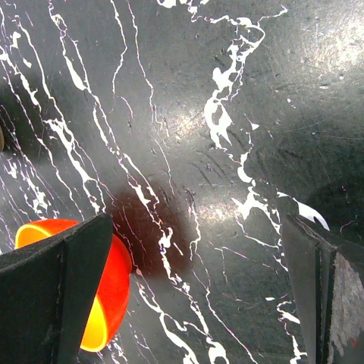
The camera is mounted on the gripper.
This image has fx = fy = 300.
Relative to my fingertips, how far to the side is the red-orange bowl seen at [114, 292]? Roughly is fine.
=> left 63 mm
